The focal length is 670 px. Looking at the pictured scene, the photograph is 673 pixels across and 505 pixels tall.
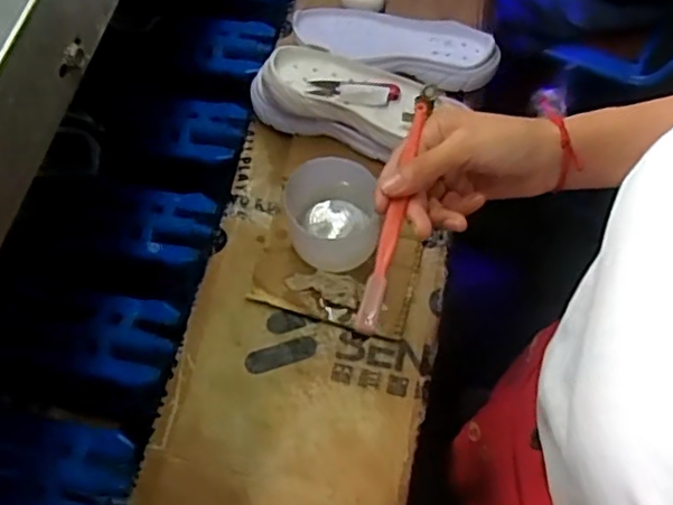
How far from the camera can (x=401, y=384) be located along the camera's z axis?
660 millimetres

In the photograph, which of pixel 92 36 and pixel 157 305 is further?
pixel 157 305

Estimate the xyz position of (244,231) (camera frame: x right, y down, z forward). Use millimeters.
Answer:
(-101, -24, 733)

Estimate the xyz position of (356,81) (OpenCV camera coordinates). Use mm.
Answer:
(22, -190, 732)

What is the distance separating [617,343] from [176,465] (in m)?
0.459

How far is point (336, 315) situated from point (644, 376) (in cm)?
44.0

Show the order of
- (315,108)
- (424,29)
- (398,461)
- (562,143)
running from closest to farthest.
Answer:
(562,143)
(398,461)
(315,108)
(424,29)

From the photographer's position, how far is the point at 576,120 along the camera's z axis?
436 millimetres

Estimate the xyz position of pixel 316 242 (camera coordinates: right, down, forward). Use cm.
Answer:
(-2.1, -1.1, 68.6)

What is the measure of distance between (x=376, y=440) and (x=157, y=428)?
0.682ft

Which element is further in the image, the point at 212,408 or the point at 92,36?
the point at 212,408

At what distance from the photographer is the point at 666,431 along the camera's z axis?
0.239 metres

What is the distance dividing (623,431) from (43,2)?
38.9 centimetres

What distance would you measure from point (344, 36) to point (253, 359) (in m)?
0.407

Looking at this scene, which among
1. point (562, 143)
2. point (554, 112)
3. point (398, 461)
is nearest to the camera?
point (562, 143)

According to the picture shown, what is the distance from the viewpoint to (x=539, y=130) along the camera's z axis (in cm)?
42.5

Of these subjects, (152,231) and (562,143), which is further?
(152,231)

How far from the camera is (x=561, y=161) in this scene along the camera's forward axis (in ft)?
1.423

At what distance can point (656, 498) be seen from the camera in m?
0.238

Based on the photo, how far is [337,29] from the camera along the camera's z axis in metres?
0.815

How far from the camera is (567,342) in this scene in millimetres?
373

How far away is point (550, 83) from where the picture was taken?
3.716ft

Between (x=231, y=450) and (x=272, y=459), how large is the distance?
39 mm
